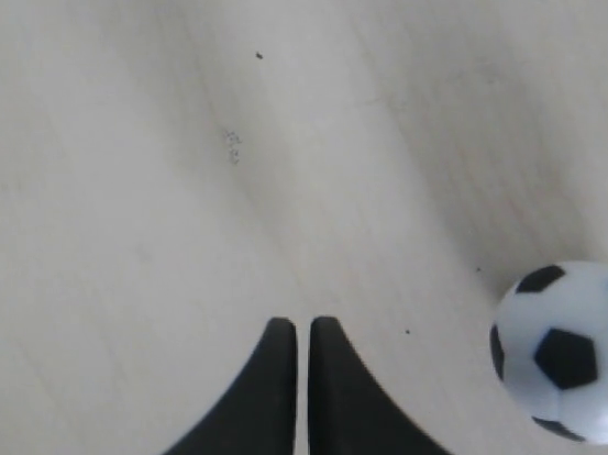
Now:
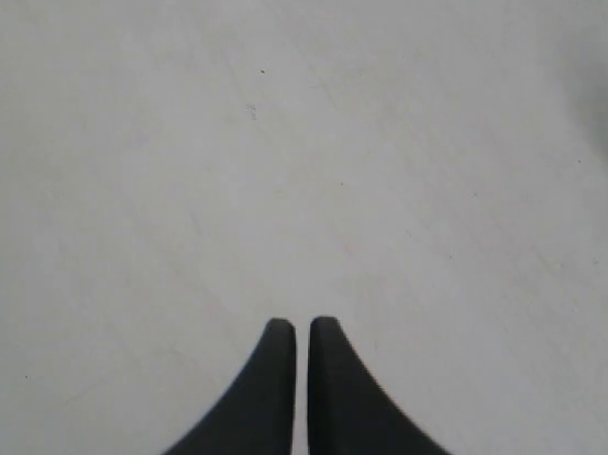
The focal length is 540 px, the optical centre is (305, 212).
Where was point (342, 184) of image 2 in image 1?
[397, 328]
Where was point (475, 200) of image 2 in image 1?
out of view
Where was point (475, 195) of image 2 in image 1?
out of view
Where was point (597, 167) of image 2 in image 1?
out of view
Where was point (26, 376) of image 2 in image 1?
out of view
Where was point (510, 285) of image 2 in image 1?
out of view
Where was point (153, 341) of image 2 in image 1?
out of view
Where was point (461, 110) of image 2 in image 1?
out of view
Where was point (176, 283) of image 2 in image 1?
out of view
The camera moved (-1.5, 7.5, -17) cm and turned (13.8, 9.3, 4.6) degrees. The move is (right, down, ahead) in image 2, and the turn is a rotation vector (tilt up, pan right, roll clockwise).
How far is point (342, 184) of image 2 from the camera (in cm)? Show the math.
Match in image 1: (397, 328)
Lens distortion: small
Without the rotation = (397, 328) rotated by (-13.8, -9.3, -4.6) degrees = (327, 466)
Shift in y = 466 - 184 = 282 px
Pixels from centre = 466 - 212 = 254 px
Depth = (focal length * move down - pixels from centre * move ahead) / shift = (540 * 7.5 - 254 * (-17)) / 282 = (4050 - (-4318)) / 282 = 8368 / 282 = 29.7 cm
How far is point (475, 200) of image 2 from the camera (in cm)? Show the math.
Match in image 1: out of view, so can't triangulate
Depth by eye ≈ 29.0 cm
